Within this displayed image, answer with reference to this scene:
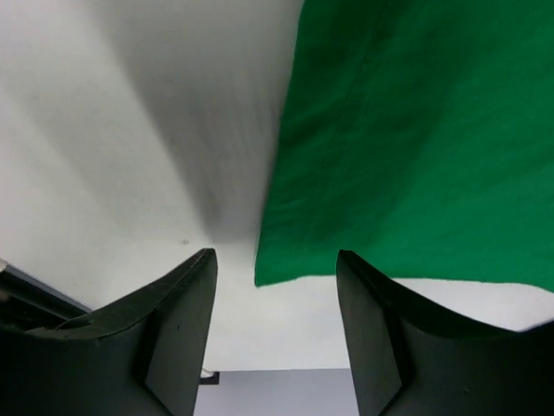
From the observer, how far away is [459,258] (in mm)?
172

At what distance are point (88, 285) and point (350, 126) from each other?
0.577 ft

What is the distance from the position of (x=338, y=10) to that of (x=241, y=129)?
0.132ft

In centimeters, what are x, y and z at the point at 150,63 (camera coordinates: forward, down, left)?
(8.1, -3.2, 2.8)

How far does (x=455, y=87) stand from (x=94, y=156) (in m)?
0.100

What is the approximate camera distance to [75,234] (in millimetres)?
152

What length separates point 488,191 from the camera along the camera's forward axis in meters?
0.125

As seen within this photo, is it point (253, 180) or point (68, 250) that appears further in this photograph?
point (68, 250)

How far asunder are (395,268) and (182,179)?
0.118 metres

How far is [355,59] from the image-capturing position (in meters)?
0.080

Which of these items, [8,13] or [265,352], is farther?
[265,352]

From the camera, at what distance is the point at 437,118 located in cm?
9.6

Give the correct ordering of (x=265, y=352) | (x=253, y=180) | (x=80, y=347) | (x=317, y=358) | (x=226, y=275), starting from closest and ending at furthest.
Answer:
(x=80, y=347) → (x=253, y=180) → (x=226, y=275) → (x=265, y=352) → (x=317, y=358)

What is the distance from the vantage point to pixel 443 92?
0.088 metres

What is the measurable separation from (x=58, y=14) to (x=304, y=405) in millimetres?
520

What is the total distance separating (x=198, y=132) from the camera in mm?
100

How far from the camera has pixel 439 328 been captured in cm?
6.8

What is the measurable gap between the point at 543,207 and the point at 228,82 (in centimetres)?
12.3

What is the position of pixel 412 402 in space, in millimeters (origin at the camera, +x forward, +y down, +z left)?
(66, 35, -24)

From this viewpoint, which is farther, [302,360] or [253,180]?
[302,360]

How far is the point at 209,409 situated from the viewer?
0.501 meters

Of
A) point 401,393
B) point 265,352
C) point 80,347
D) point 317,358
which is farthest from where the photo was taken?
point 317,358

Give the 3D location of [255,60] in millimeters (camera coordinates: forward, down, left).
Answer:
(80, -33, 5)
